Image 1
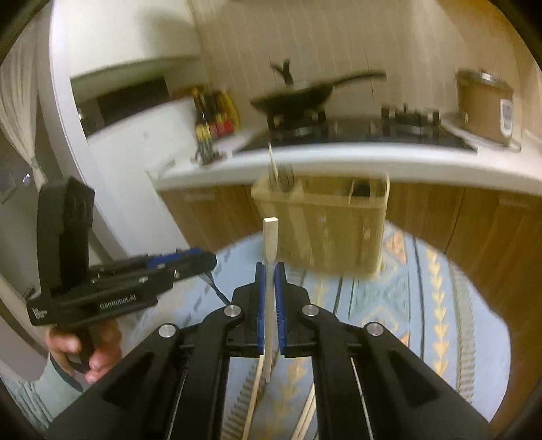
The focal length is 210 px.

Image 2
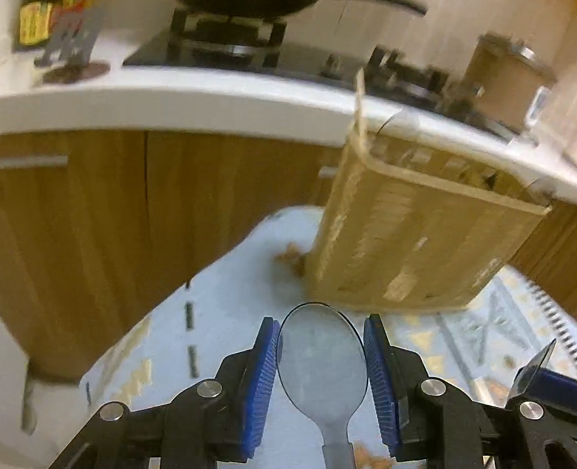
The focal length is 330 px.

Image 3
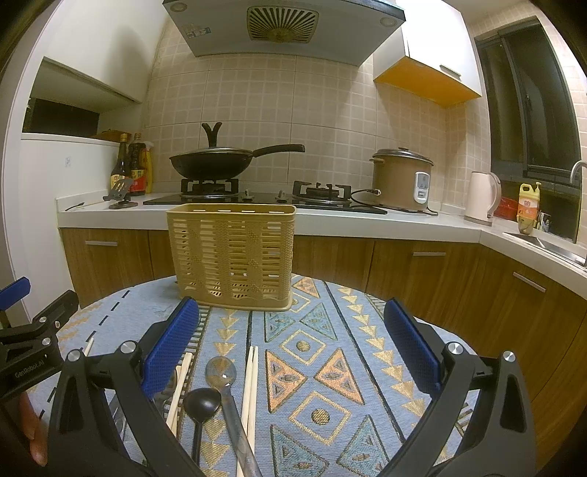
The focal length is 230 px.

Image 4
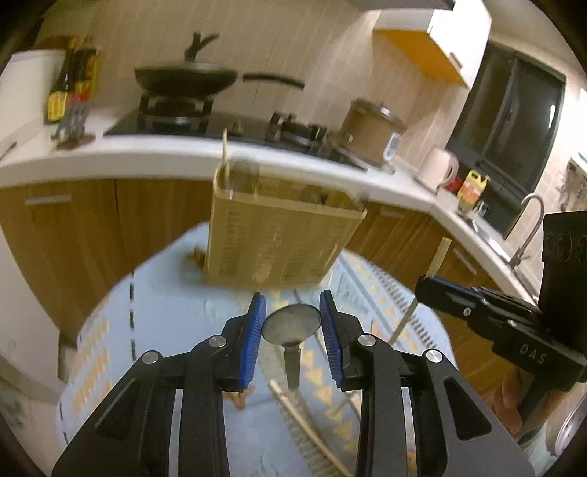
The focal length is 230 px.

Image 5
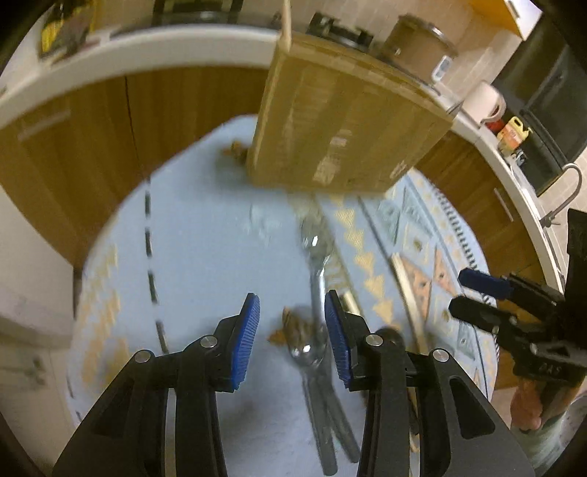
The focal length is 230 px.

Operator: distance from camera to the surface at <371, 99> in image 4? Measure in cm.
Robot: 100.1 cm.
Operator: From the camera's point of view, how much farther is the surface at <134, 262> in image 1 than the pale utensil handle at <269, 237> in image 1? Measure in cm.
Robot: 6.4 cm.
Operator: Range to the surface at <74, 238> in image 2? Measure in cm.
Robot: 41.8 cm.
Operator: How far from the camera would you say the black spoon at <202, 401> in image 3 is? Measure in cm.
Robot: 15.1 cm.
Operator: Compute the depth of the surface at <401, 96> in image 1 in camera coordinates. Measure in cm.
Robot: 66.7 cm.
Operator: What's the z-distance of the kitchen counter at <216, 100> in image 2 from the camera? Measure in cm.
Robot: 33.2 cm.
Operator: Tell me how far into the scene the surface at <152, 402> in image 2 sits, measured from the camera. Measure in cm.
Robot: 19.3 cm.
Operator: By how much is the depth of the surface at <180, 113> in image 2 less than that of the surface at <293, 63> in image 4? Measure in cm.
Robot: 41.2 cm.
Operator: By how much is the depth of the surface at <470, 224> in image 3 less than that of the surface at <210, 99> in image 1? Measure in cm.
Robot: 16.7 cm.
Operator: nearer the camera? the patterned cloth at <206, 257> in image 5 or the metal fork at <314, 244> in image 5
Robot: The patterned cloth.
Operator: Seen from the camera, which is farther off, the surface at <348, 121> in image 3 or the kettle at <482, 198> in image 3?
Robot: The surface at <348, 121> in image 3.
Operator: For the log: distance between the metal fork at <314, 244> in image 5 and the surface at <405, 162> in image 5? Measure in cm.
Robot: 14.2 cm.
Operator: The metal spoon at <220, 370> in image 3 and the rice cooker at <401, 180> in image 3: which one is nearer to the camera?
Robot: The metal spoon.
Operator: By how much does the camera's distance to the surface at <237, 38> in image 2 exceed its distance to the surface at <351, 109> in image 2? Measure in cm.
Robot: 13.8 cm.
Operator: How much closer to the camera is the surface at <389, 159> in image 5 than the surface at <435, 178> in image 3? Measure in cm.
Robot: 92.9 cm.
